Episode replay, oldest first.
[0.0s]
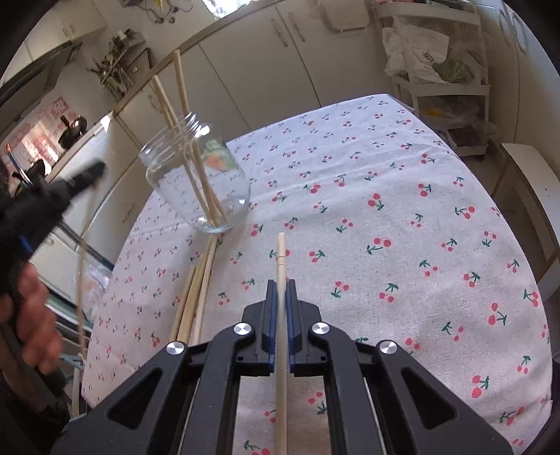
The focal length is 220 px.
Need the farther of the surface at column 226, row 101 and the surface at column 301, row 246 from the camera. The surface at column 226, row 101.
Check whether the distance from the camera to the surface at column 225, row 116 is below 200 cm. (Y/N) Y.
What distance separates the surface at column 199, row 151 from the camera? Around 16.6 cm.
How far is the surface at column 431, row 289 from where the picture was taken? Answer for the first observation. Around 10.7 cm.
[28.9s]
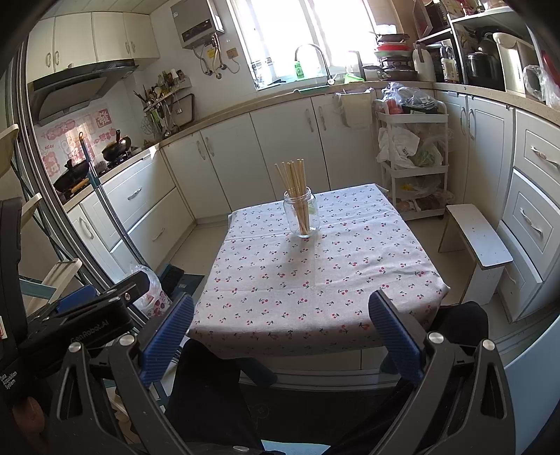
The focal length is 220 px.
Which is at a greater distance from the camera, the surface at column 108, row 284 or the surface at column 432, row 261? The surface at column 432, row 261.
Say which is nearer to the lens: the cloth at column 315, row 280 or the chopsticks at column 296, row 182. The cloth.
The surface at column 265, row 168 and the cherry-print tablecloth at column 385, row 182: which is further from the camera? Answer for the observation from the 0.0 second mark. The surface at column 265, row 168.
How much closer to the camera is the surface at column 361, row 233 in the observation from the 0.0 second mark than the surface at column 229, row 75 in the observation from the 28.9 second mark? 124.2 cm.
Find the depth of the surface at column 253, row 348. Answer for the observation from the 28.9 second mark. Around 37.6 cm.
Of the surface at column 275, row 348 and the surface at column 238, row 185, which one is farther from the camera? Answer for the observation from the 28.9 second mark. The surface at column 238, row 185.
